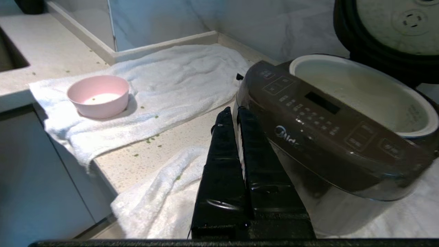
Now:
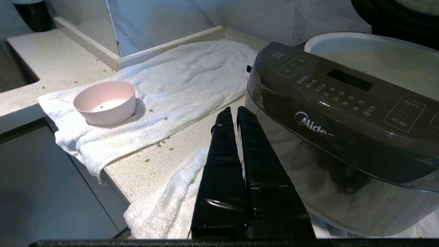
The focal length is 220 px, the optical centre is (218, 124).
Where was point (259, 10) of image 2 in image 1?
[252, 22]
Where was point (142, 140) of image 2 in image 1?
[133, 135]
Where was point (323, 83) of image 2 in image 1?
[301, 103]
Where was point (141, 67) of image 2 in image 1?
[135, 64]
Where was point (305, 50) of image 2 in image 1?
[290, 69]
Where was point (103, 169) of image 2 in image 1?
[92, 160]
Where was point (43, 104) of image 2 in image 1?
[34, 91]
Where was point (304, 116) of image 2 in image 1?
[282, 130]
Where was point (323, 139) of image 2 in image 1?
[295, 150]
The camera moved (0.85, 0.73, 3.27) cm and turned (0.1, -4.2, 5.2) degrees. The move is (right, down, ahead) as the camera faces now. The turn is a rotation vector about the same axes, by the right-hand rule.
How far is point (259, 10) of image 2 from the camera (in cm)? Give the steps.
Match in image 1: (252, 22)
Lens distortion: small
Without the rotation = (252, 22) rotated by (-0.1, 4.2, -5.2) degrees = (259, 18)
Parallax in y = 18 - 10 = 8 px, too small to triangulate
Depth: about 68.7 cm
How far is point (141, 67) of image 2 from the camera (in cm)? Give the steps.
Match in image 1: (135, 64)
Lens distortion: small
Without the rotation = (135, 64) rotated by (-0.1, 4.2, -5.2) degrees = (148, 73)
Parallax in x = 148 - 141 = 7 px, too small to triangulate
Depth: about 59.7 cm
